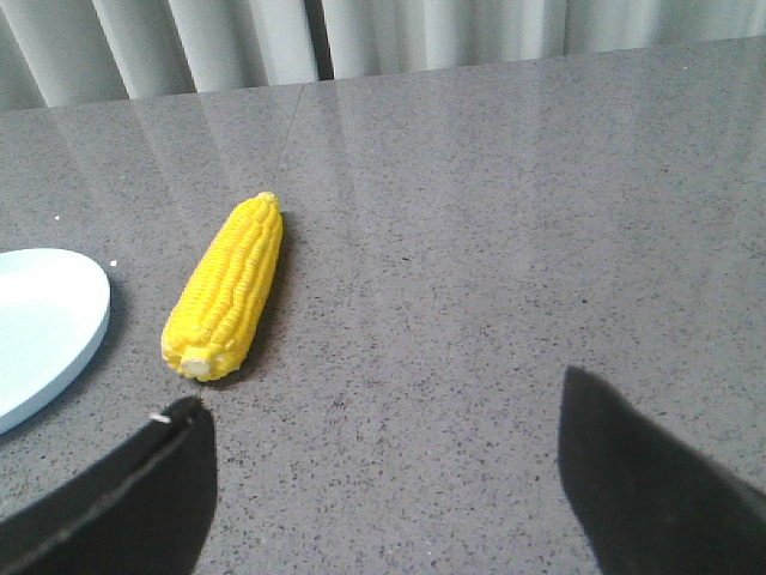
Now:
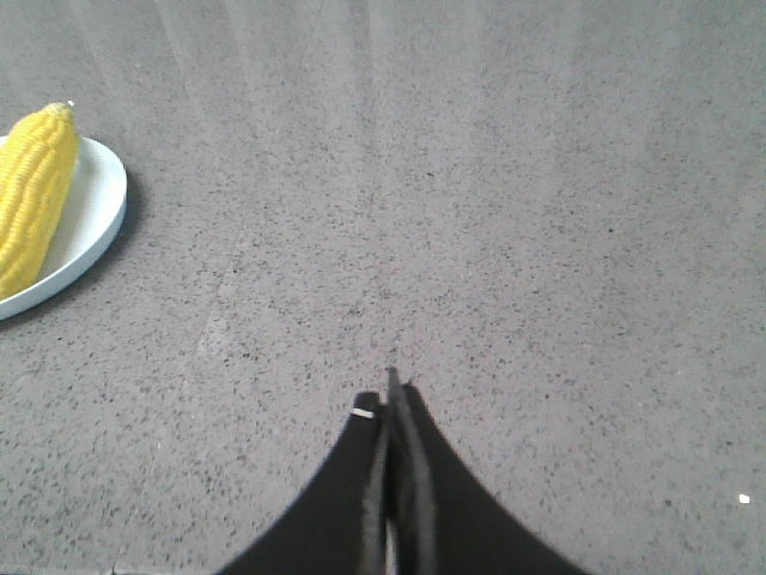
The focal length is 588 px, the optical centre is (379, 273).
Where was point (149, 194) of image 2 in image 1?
[133, 301]
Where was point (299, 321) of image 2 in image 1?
[284, 418]
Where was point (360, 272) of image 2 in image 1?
[343, 362]
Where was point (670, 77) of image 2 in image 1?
[627, 150]
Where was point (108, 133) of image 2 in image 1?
[93, 244]
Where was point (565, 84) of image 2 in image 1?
[528, 164]
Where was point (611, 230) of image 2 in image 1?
[584, 301]
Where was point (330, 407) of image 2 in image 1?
[318, 509]
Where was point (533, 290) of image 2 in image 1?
[514, 367]
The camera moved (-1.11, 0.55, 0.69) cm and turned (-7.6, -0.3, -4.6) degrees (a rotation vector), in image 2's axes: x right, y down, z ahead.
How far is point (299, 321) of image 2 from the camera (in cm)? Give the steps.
Same point in image 1: (284, 418)
Lens distortion: small
Corrected for the turn = (284, 418) rotated by (7.6, 0.3, 4.6) degrees = (281, 330)
Disparity in x = 281 - 299 = -18 px
Pixels from centre = 281 - 379 = -98 px
Depth = (focal length × move right - pixels from centre × move ahead) / disparity = (588 × (-1.11) - (-98) × 0.69) / (-18) = (-652.68 - (-67.62)) / (-18) = -585.06 / (-18) = 32.5 cm
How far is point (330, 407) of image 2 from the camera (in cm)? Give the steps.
Same point in image 1: (318, 509)
Lens distortion: small
Corrected for the turn = (318, 509) rotated by (7.6, 0.3, 4.6) degrees = (309, 417)
Disparity in x = 309 - 330 = -21 px
Pixels from centre = 309 - 379 = -70 px
Depth = (focal length × move right - pixels from centre × move ahead) / disparity = (588 × (-1.11) - (-70) × 0.69) / (-21) = (-652.68 - (-48.3)) / (-21) = -604.38 / (-21) = 28.8 cm
